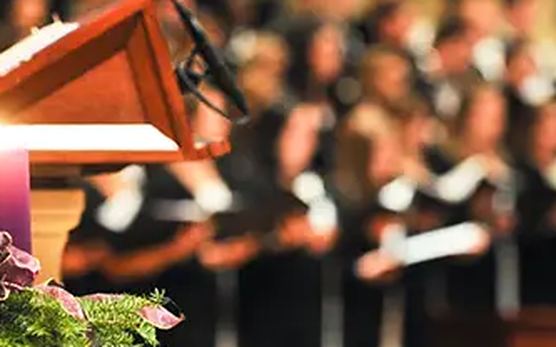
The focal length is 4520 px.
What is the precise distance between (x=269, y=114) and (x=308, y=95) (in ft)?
7.79

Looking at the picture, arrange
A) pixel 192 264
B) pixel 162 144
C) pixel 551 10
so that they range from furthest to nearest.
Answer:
pixel 551 10
pixel 192 264
pixel 162 144

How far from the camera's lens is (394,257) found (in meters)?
15.1

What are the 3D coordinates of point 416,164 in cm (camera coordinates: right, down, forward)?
(48, -3, 1575)

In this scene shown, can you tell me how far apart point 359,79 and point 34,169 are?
11199 millimetres

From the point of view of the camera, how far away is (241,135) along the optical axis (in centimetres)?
1572

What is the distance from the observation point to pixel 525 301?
16.8 m

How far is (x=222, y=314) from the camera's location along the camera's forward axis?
1451cm

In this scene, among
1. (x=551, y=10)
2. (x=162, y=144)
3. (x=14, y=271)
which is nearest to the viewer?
(x=14, y=271)

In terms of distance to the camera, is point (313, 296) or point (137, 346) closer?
point (137, 346)

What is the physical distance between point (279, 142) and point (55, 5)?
5.74 m

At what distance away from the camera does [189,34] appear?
19.9 ft

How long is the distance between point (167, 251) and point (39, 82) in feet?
26.7

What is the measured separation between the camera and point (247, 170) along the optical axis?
1478cm

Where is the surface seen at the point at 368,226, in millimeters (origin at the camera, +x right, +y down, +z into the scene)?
(297, 173, 14900)

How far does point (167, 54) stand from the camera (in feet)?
19.2

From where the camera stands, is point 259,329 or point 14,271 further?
point 259,329

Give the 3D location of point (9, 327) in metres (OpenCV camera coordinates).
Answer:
(-0.25, 0.14, 4.12)

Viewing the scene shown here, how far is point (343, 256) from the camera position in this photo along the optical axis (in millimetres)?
14744

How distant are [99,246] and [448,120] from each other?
3383mm

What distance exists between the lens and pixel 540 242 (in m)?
16.8

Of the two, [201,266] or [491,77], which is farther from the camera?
[491,77]

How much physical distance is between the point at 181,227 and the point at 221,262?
0.19m
